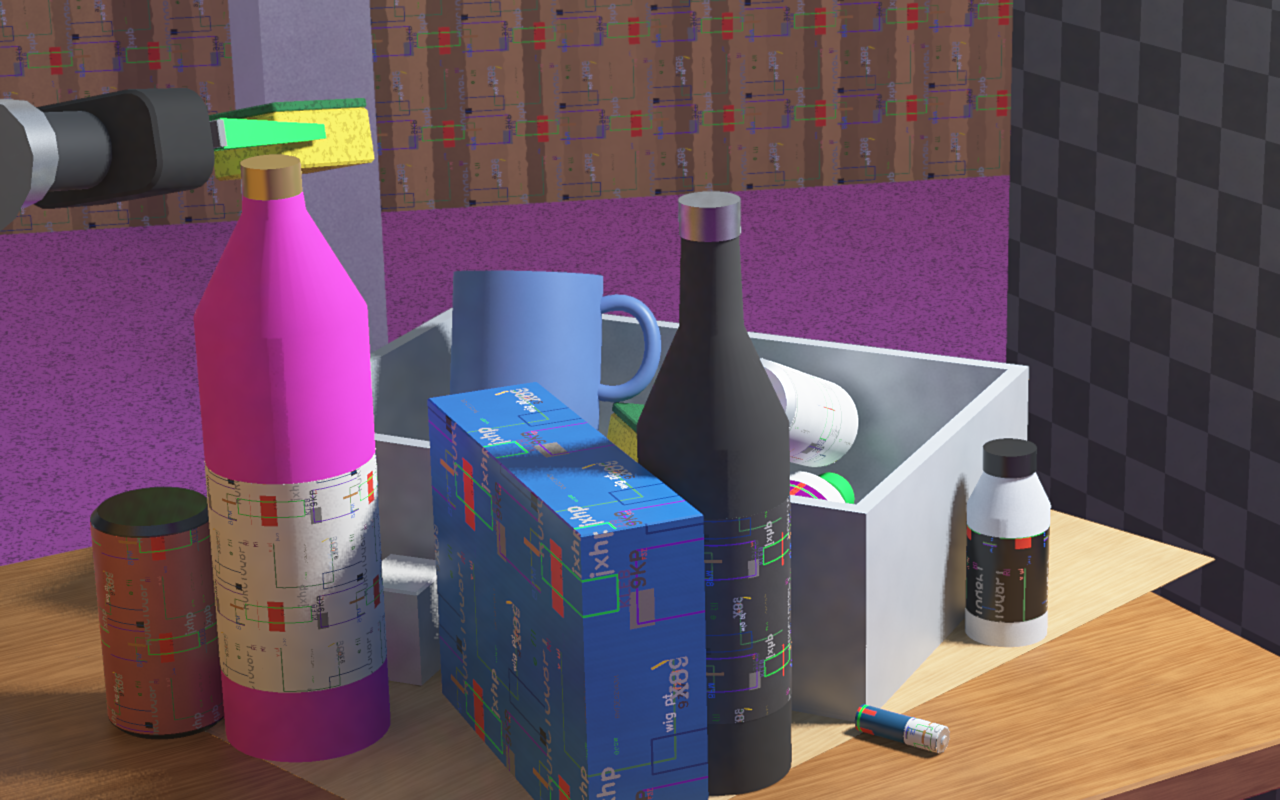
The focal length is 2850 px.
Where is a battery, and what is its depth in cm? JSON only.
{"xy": [902, 728], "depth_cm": 148.4}
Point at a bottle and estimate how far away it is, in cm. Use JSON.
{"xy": [291, 483], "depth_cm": 143.7}
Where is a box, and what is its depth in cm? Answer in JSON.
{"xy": [567, 601], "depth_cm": 134.6}
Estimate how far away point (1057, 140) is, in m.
2.027
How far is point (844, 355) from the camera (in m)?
1.737
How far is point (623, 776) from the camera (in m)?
1.363
